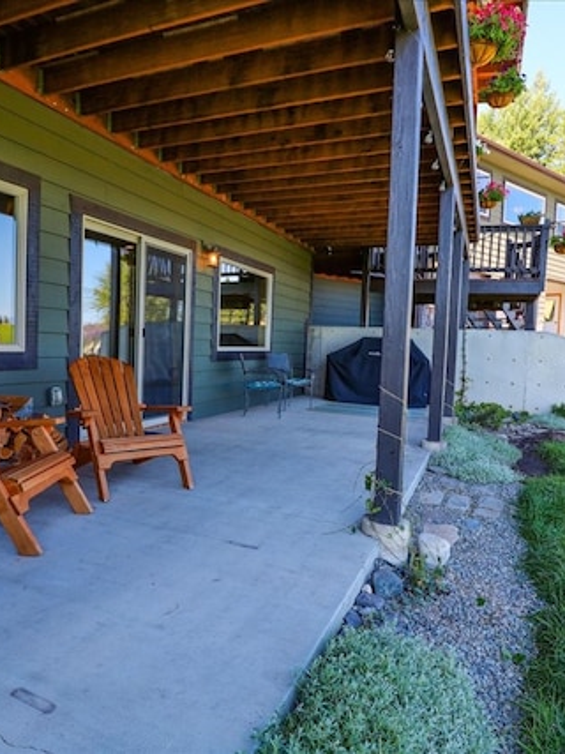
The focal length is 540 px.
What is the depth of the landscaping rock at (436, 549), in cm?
259.0
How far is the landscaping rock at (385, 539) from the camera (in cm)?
254.1
